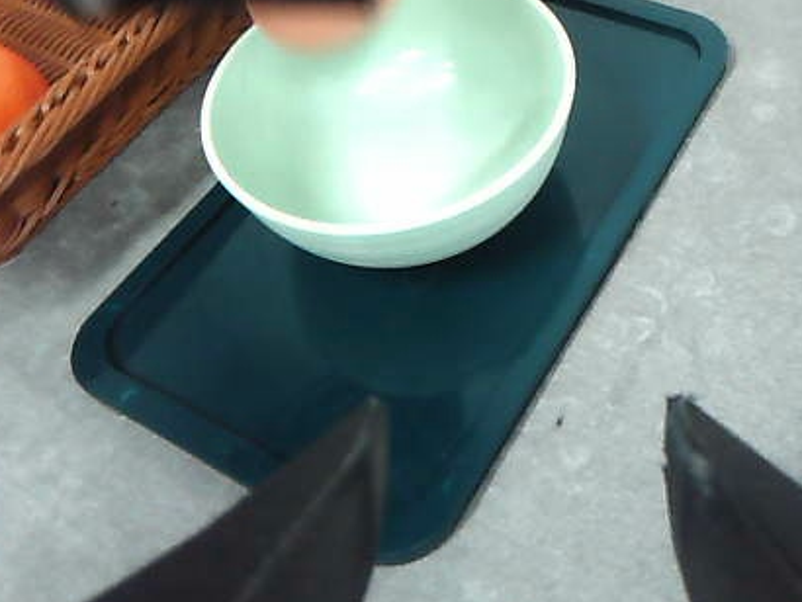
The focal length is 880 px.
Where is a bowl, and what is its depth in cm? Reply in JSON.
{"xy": [394, 149], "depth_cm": 36.4}
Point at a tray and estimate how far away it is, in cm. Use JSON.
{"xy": [241, 341], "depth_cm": 32.8}
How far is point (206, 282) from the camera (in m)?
0.345
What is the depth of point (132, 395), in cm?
31.4
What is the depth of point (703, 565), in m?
0.103
